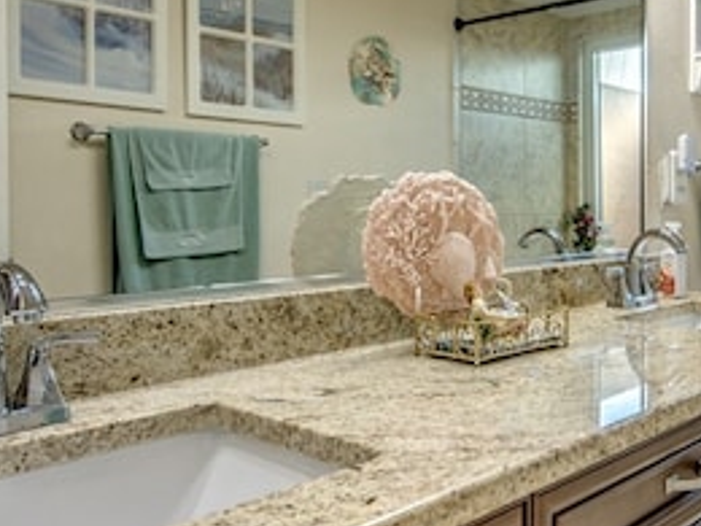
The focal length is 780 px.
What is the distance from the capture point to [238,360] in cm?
114

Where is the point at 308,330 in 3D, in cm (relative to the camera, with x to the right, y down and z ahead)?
(-5, 10, 122)

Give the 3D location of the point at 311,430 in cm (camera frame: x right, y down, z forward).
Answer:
(-3, 17, 83)

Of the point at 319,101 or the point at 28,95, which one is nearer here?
the point at 28,95

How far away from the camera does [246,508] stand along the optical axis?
62 centimetres

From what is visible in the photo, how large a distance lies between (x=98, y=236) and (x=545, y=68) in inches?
41.4

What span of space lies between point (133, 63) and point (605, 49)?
3.86 ft

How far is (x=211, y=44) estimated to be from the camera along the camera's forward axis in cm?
113

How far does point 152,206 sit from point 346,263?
1.12 ft

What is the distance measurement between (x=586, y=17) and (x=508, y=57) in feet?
1.03

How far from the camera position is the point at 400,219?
4.06ft

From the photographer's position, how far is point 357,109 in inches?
52.4

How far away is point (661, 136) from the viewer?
76.3 inches

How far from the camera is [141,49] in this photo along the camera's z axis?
1.07m

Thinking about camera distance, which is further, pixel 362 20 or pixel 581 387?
pixel 362 20

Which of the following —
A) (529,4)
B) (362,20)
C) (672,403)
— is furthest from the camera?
(529,4)

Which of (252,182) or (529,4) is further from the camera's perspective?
(529,4)

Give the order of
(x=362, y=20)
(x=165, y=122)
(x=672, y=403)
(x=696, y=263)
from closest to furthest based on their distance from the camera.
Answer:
(x=672, y=403) → (x=165, y=122) → (x=362, y=20) → (x=696, y=263)

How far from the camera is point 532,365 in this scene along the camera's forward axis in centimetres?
112

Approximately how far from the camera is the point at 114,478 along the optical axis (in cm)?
89

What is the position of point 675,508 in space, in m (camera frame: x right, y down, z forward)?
(0.40, 0.31, 0.92)

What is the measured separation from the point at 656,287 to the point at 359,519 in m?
1.43

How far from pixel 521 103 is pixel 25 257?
40.9 inches
